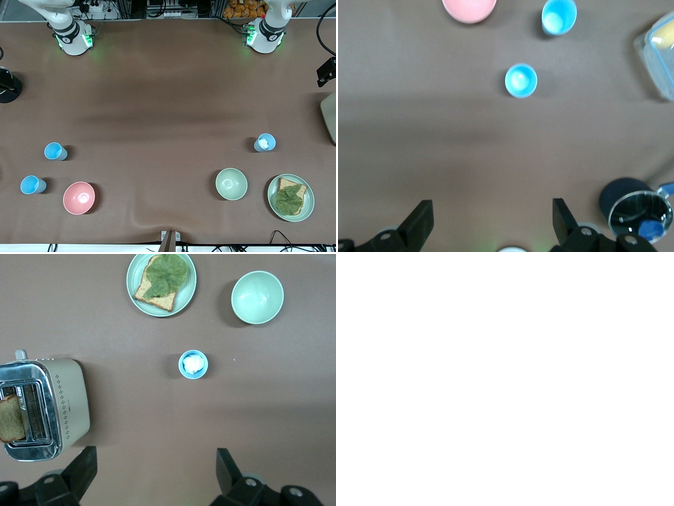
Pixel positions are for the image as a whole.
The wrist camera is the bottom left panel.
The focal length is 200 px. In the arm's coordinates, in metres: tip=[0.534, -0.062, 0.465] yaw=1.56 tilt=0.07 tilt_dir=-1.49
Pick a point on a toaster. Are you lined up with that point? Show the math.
Toaster: at (47, 408)
Where the gripper would land: (177, 387)
Gap right in the picture: about -0.306 m
Gap up in the picture: about -0.026 m
Picture right, in the arm's axes = (cos(yaw), sin(yaw)) = (cos(1.56), sin(1.56)) = (0.011, 1.000)
Picture up, in the arm's axes = (-sin(yaw), cos(yaw)) = (-1.000, 0.011)
Move = gap right * picture right + gap up * picture up = -0.306 * (0.011, 1.000) + (-0.026) * (-1.000, 0.011) = (0.023, -0.306) m
New position = tip + move = (0.534, -0.062) + (0.023, -0.306) = (0.557, -0.368) m
Length of the move = sqrt(0.023^2 + (-0.306)^2) = 0.307 m
Lined up (within 0.02 m)? 0.307 >= 0.02, so no
